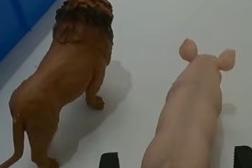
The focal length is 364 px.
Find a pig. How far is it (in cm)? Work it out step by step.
Location: (187, 125)
Edge pixels: (156, 128), (214, 140)
Apparent size = √((214 - 156)² + (140 - 128)²) = 59 px
Real size ≈ 2.8 cm
Distance = focal length × real size / apparent size = 364 × 2.8 / 59 = 17.3 cm
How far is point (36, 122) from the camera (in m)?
0.17
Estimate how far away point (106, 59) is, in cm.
20.3
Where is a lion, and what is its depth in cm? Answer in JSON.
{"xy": [66, 79], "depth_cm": 18.2}
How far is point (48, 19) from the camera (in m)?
0.28
